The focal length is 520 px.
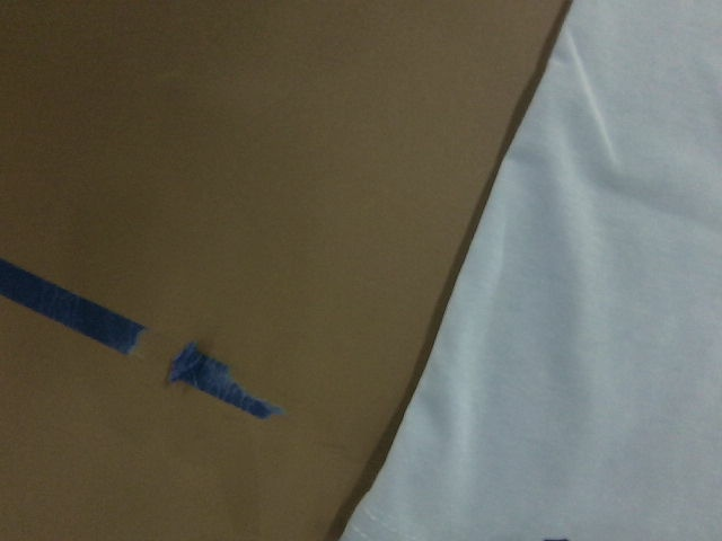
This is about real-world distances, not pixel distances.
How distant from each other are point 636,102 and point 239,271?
0.13m

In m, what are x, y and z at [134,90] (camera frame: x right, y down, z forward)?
(-0.070, -0.057, 0.162)

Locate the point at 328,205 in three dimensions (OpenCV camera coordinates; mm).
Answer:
(-10, -21, 160)

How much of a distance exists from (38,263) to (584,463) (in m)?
0.18

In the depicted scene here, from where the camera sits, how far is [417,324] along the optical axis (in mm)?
158

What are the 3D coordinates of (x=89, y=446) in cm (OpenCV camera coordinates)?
(-8.4, 5.4, 16.2)

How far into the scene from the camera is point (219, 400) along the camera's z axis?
0.526 ft

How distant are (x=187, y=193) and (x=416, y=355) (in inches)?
3.38

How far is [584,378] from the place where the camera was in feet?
0.51

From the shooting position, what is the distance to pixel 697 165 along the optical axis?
0.15 meters

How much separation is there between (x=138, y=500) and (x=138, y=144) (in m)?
0.11

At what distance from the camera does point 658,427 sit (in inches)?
6.10

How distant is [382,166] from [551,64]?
59mm

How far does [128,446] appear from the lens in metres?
0.16

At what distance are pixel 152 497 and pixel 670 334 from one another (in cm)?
16.4

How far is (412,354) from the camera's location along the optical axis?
15.8 centimetres

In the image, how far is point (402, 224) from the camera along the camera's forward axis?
15.9 cm

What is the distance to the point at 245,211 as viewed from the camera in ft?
0.53
